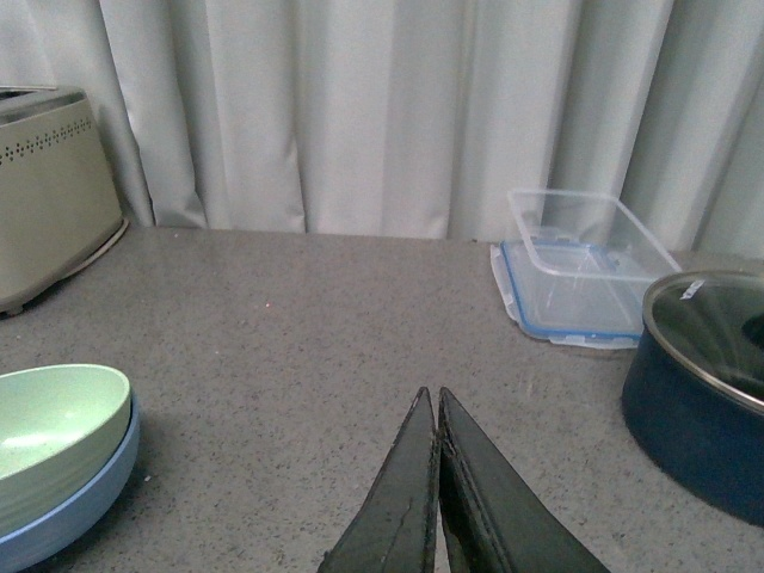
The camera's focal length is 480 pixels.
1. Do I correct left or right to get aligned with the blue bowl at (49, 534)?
left
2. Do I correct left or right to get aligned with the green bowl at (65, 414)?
left
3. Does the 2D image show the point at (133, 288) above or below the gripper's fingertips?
Above
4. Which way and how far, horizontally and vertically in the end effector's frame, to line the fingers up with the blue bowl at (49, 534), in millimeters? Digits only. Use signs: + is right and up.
(-175, -153)
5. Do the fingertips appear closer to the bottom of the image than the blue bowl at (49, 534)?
Nope
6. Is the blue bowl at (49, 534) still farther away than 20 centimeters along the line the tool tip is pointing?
Nope
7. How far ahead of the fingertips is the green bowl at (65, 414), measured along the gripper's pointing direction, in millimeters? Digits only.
159
